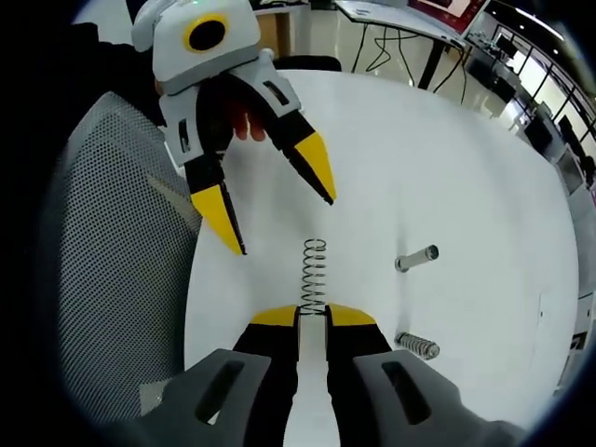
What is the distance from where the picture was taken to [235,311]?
16.7 cm

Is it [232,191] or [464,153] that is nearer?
[232,191]

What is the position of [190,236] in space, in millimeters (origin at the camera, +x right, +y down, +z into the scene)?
(-143, 20, 214)

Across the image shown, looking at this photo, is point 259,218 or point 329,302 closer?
point 329,302

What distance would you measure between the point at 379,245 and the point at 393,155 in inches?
4.94

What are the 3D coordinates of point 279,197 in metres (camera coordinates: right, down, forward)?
(-0.028, -0.024, 0.212)

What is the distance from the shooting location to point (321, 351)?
0.152 meters

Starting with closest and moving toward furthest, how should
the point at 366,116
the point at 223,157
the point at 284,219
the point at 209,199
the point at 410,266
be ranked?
1. the point at 209,199
2. the point at 410,266
3. the point at 284,219
4. the point at 223,157
5. the point at 366,116

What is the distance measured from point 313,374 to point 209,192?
0.177 m

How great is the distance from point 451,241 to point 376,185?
115 millimetres

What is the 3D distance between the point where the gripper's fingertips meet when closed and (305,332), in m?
0.053

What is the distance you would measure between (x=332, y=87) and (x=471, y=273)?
0.363 meters

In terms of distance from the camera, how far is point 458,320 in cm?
15.1

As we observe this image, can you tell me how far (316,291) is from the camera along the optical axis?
0.171m

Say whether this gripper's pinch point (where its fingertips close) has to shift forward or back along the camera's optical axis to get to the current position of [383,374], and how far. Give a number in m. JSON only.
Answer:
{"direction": "back", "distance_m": 0.081}

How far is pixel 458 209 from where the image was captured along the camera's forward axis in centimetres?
20.2

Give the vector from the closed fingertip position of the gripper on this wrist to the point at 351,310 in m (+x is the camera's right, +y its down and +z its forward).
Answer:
(0.021, -0.012, -0.027)

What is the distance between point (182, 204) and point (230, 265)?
0.323 feet

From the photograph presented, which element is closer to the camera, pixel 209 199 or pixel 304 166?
pixel 209 199

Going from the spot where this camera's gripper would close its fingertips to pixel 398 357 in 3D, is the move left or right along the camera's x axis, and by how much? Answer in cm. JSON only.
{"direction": "right", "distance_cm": 2.9}

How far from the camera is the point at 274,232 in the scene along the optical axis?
0.646 ft

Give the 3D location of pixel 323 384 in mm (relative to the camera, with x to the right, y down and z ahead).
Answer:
(17, 154, 137)

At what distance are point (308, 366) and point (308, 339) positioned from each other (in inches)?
1.12

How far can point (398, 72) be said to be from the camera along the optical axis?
1640 millimetres

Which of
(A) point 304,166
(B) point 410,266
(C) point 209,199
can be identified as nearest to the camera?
(C) point 209,199

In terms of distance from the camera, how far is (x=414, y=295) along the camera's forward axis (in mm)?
167

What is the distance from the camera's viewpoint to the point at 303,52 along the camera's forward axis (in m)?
1.627
